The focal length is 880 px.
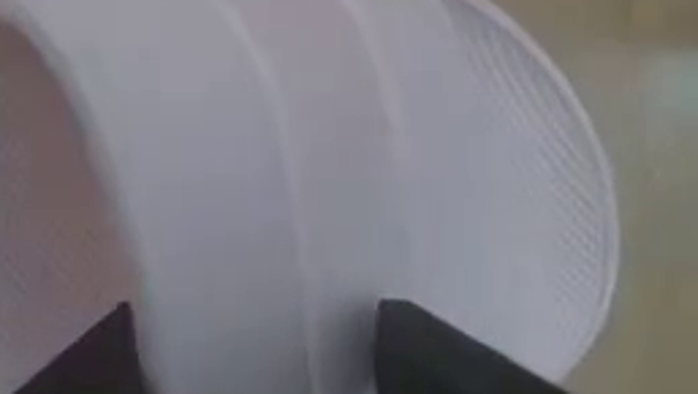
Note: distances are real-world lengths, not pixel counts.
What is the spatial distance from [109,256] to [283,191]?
0.05 metres

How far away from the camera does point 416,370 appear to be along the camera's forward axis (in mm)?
97

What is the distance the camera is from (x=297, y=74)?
10.8 cm

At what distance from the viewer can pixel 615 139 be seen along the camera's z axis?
0.22 metres

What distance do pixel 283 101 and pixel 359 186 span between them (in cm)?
1.5

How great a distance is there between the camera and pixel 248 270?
9.7cm

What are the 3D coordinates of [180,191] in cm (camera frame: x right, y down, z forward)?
(-1.8, -0.1, 9.2)

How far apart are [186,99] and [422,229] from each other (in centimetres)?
4.3

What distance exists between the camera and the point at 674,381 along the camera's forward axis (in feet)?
0.84

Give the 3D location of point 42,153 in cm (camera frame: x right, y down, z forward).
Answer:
(-4.9, -0.7, 13.5)

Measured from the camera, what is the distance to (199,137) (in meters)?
0.10

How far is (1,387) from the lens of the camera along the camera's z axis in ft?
0.46

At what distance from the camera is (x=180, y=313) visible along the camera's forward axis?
9.0cm

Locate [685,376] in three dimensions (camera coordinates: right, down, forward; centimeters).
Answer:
(9.0, 4.9, 25.8)

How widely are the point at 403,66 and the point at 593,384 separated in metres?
0.14

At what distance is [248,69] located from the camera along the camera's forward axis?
10.3 centimetres

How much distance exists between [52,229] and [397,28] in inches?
2.48
